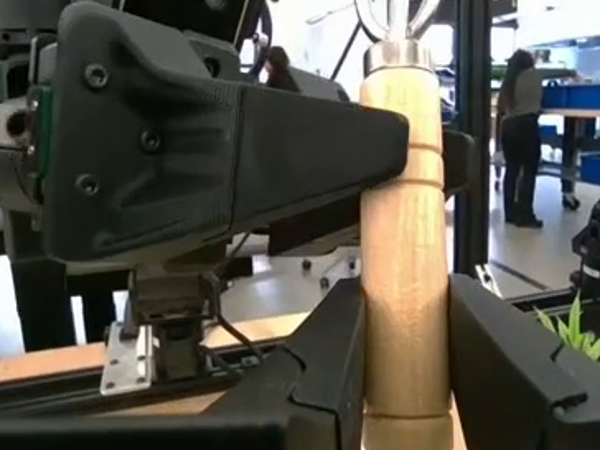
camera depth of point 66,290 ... 91.1 centimetres
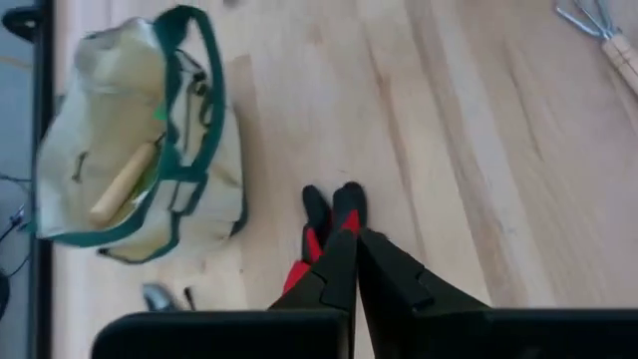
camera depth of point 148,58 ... 30.4 centimetres
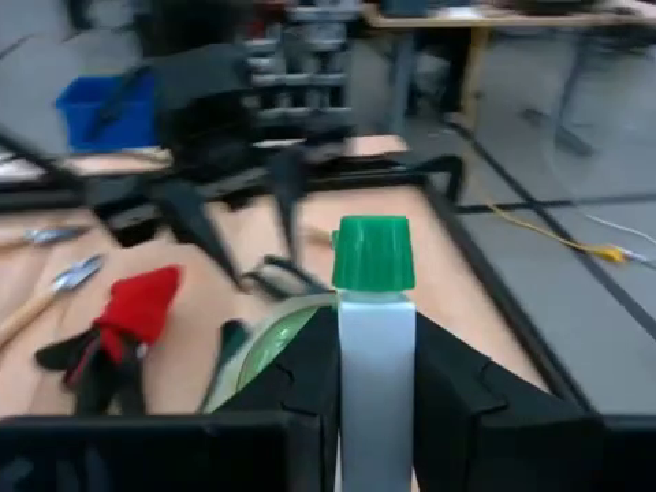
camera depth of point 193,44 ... 29.0 centimetres
